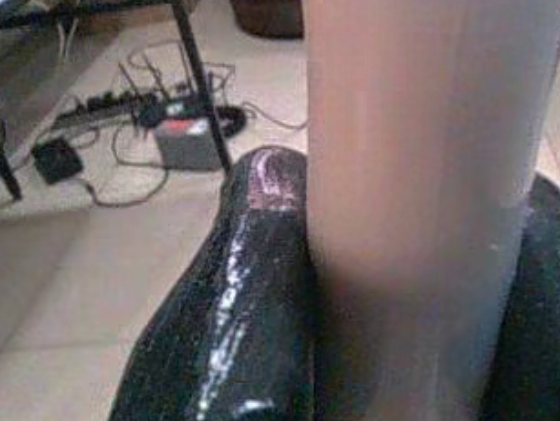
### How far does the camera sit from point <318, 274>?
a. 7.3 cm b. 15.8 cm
a

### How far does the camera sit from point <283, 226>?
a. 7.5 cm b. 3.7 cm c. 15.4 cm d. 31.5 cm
a

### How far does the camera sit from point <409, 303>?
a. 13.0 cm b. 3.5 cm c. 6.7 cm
c

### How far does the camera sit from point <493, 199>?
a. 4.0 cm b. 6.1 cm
b

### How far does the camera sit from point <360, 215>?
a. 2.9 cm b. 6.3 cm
b

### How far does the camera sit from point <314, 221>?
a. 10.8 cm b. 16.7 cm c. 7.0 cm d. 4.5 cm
c

